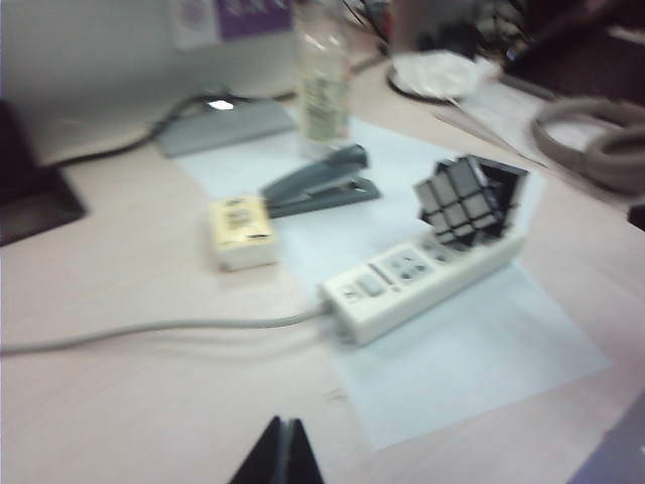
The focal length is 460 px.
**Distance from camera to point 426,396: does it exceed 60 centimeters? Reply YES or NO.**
NO

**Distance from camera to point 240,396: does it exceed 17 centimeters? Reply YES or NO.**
YES

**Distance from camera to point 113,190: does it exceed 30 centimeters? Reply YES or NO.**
YES

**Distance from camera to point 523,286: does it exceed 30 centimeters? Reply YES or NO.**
YES

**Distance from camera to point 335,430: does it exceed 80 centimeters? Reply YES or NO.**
NO

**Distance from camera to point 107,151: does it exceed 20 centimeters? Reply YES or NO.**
YES

